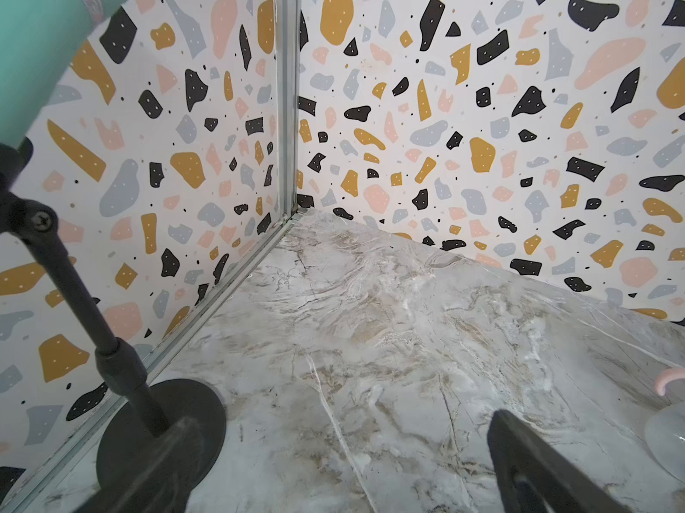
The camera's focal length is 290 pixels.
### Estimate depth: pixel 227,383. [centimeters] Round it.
34cm, roughly.

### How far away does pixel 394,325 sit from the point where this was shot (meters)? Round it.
Around 0.44m.

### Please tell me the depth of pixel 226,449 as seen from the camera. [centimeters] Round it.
Estimated at 29cm.

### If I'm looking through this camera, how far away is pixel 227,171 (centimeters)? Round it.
I'd estimate 47cm.

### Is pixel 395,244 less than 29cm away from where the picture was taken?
No

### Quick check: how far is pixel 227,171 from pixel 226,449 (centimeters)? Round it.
Just about 37cm.

